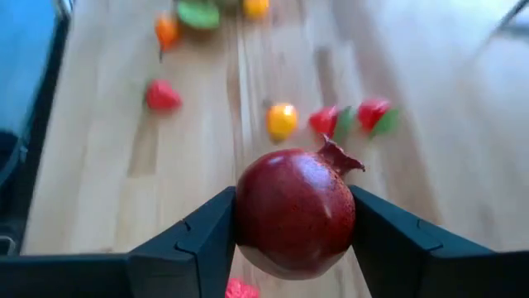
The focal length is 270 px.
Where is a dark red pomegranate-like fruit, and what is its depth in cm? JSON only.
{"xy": [294, 203], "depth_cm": 8.1}
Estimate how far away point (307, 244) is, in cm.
8.0
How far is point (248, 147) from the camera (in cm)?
27.9
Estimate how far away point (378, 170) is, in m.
0.259
